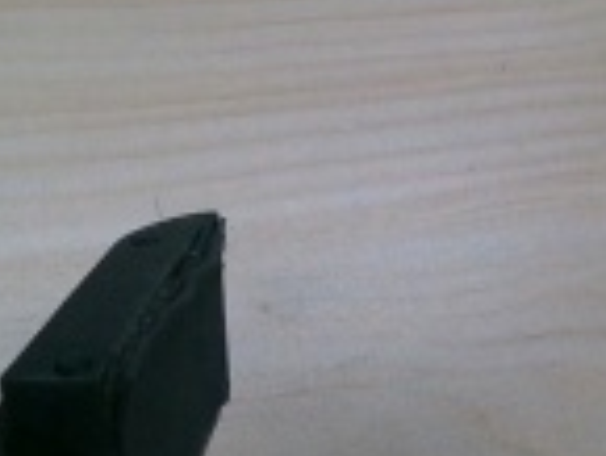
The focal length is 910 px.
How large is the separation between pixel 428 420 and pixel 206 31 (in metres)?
0.085

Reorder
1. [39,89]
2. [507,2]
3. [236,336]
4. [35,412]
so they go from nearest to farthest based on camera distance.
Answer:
[35,412], [236,336], [39,89], [507,2]

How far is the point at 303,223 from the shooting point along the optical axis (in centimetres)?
15.6

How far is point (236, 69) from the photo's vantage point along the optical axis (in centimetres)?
17.2

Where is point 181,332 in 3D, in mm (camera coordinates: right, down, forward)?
(-11, 10, 86)

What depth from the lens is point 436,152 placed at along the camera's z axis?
0.545ft

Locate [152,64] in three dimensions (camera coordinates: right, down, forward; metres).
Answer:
(-0.027, -0.030, 0.171)

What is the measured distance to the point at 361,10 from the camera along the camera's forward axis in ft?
0.599

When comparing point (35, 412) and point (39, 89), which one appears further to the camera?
point (39, 89)

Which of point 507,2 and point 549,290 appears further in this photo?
point 507,2

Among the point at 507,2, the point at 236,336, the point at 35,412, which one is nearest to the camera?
the point at 35,412

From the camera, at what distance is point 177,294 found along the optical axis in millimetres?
86

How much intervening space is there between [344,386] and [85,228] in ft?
0.162

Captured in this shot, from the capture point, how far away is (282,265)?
0.151 meters

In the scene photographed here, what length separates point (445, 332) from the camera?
0.147 metres

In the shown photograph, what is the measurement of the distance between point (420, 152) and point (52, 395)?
0.107m

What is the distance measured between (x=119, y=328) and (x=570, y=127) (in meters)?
0.119

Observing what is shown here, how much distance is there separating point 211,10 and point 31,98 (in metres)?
0.038

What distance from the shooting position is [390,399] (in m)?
0.140

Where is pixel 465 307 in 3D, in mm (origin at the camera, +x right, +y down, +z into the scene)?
(27, 13, 150)

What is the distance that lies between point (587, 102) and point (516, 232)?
0.118 ft

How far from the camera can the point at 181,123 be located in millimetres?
164

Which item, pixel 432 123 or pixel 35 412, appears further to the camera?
pixel 432 123
